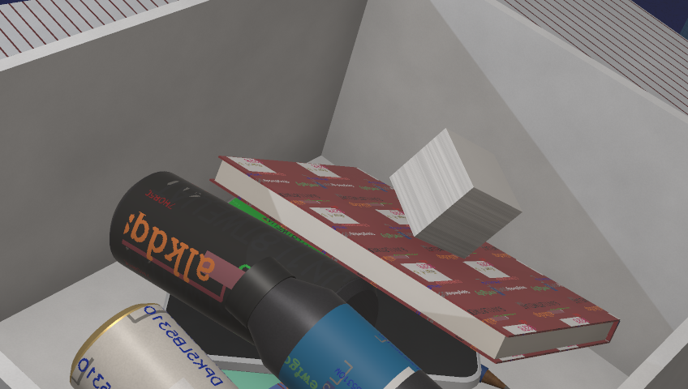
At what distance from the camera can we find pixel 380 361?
18.85 inches

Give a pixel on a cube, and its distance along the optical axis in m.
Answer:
[454,194], 0.556 m

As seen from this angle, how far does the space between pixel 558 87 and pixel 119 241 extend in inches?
10.50

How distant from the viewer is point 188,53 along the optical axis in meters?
0.63

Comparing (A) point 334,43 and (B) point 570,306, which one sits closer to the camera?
(B) point 570,306

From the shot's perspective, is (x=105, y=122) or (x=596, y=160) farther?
(x=596, y=160)

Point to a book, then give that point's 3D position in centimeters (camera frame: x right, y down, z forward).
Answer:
(415,268), at (3.2, 3.4, 54.1)

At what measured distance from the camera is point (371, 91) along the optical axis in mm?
776

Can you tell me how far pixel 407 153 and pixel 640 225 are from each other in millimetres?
163

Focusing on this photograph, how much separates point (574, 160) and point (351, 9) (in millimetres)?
167

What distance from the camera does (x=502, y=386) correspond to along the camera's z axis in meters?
0.69

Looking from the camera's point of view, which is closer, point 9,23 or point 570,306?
point 570,306

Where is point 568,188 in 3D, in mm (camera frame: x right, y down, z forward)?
(132, -4, 706)

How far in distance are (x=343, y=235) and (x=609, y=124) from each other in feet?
0.66

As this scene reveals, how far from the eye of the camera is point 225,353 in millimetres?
567

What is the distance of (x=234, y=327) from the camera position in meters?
0.56

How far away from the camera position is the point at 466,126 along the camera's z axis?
2.419 feet

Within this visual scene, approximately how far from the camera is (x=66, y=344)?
0.64 meters

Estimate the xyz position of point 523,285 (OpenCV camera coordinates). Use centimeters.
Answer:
(8.8, 4.5, 58.8)
